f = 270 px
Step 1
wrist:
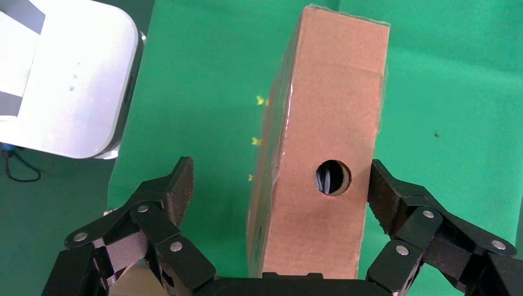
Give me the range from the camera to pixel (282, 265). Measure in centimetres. 12.8
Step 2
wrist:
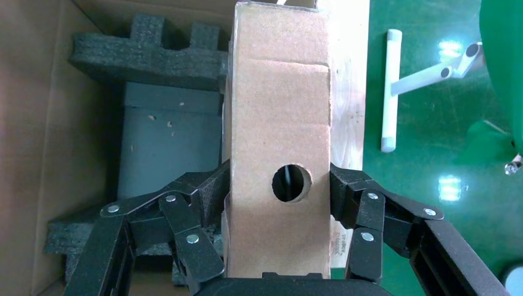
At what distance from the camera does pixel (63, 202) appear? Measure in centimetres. 37.1
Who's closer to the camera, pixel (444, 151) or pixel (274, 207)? pixel (274, 207)
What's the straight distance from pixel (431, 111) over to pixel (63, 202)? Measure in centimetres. 133.3
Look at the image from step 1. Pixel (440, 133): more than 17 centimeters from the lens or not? yes
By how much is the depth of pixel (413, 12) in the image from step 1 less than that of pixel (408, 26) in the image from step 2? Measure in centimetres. 76.2
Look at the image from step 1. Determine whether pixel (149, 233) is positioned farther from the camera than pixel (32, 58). no
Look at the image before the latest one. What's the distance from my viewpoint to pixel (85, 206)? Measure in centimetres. 102.9
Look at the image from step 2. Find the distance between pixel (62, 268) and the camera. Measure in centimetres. 37.6
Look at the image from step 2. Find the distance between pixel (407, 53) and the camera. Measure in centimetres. 114.8
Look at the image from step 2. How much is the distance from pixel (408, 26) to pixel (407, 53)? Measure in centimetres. 11.5
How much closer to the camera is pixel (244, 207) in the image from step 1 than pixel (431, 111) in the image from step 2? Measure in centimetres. 81.1
